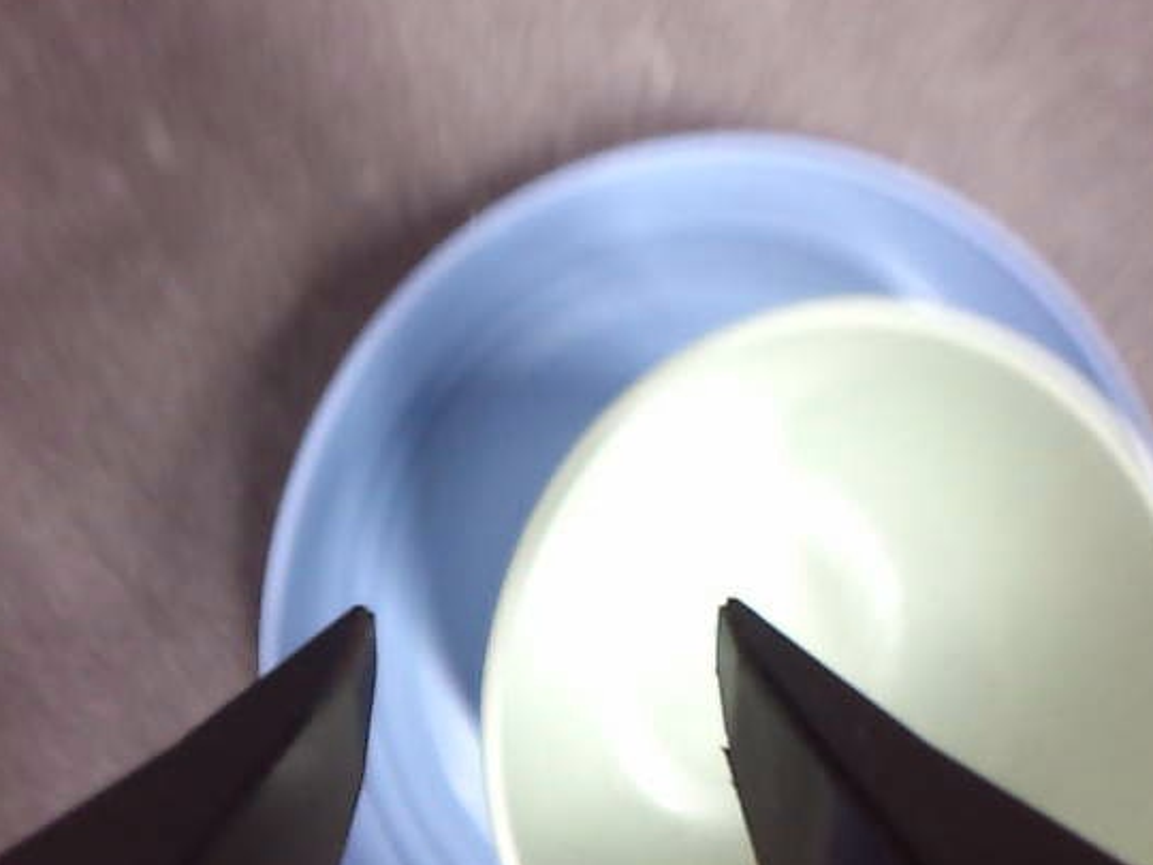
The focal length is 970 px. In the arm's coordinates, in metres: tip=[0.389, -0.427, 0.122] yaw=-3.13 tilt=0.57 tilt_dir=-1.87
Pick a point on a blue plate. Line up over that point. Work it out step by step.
Blue plate: pixel (406, 507)
Spot straight below the gripper: (516, 621)
Gap right in the picture ≈ -0.017 m
Gap up in the picture ≈ 0.021 m
Picture right, in the arm's axes = (cos(yaw), sin(yaw)) = (cos(-3.13), sin(-3.13)) = (-1.000, -0.012)
Picture up, in the arm's axes = (-sin(yaw), cos(yaw)) = (0.012, -1.000)
Move = gap right × picture right + gap up × picture up = -0.017 × (-1.000, -0.012) + 0.021 × (0.012, -1.000) = (0.017, -0.021) m
New position = tip + move = (0.389, -0.427) + (0.017, -0.021) = (0.406, -0.448) m
Distance to move = √(0.017² + (-0.021)²) = 0.027 m
Already lined up (within 0.02 m)? 0.027 ≥ 0.02, so no
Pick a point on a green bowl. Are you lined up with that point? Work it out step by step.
Green bowl: pixel (857, 588)
Spot straight below the gripper: (516, 621)
Gap right in the picture ≈ 0.086 m
Gap up in the picture ≈ 0.004 m
Picture right, in the arm's axes = (cos(yaw), sin(yaw)) = (cos(-3.13), sin(-3.13)) = (-1.000, -0.012)
Picture up, in the arm's axes = (-sin(yaw), cos(yaw)) = (0.012, -1.000)
Move = gap right × picture right + gap up × picture up = 0.086 × (-1.000, -0.012) + 0.004 × (0.012, -1.000) = (-0.086, -0.005) m
New position = tip + move = (0.389, -0.427) + (-0.086, -0.005) = (0.303, -0.432) m
Distance to move = √((-0.086)² + (-0.005)²) = 0.086 m
Lined up (within 0.02 m)? 0.086 ≥ 0.02, so no
